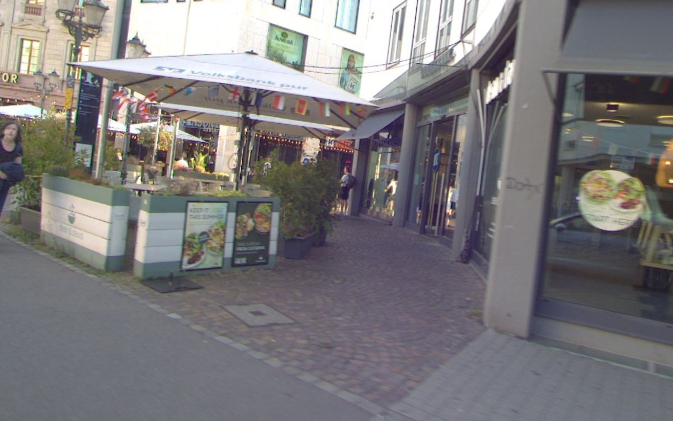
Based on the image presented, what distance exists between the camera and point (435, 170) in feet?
50.7

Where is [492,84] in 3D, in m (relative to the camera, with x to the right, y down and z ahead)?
(2.83, -2.21, 9.82)

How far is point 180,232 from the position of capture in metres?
7.01

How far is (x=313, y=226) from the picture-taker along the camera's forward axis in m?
9.48

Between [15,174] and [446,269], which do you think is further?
[446,269]

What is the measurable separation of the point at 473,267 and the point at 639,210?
4.66m

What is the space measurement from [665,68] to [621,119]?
263 centimetres

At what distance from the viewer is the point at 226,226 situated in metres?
7.43

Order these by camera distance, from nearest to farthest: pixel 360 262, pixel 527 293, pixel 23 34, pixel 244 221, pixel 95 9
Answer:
pixel 527 293
pixel 244 221
pixel 360 262
pixel 95 9
pixel 23 34

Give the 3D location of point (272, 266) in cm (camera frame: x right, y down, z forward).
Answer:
(-91, 77, 805)

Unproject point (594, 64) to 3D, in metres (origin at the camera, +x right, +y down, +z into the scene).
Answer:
(2.38, -1.29, 4.91)

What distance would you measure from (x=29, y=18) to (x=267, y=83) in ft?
113

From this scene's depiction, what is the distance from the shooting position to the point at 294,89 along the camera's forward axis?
823 cm

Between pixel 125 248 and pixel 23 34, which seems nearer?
pixel 125 248

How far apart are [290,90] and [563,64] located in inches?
165

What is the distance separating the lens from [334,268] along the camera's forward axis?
859 cm

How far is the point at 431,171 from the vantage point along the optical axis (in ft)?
48.3

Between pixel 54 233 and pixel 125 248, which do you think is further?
pixel 54 233

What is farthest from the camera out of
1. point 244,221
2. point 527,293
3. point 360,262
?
point 360,262

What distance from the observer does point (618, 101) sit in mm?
6896

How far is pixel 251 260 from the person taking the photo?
782 centimetres

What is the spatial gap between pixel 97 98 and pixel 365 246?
591cm

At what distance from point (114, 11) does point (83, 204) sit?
4119 mm
